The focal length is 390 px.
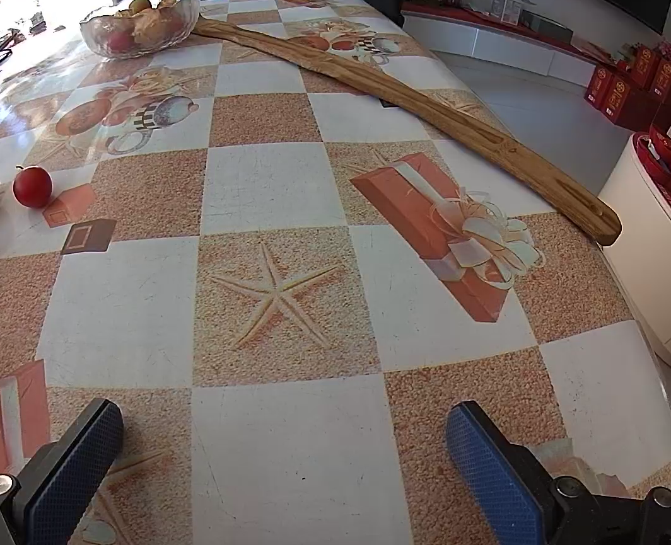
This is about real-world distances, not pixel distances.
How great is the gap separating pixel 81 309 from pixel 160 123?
13.1 centimetres

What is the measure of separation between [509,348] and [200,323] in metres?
0.108

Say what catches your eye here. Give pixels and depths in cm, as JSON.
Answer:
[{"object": "checked tablecloth", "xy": [291, 465], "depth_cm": 9.9}]

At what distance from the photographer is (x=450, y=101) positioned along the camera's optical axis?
0.238m

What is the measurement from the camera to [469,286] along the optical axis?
0.144 metres

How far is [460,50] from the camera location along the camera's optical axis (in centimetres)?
171.0

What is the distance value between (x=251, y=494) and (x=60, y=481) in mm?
51

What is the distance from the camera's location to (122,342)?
0.115m

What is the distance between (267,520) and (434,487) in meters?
0.048

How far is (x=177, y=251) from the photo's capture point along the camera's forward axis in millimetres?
142

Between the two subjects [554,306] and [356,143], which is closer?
[554,306]

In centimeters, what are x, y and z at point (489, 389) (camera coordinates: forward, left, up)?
(11.9, -5.2, -3.8)

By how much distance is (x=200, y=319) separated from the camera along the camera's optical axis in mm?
125

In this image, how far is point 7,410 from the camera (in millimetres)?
92

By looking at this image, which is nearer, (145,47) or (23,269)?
(23,269)

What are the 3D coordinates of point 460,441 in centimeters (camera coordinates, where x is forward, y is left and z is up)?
(9.9, -3.7, -4.7)

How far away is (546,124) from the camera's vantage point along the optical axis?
57.56 inches
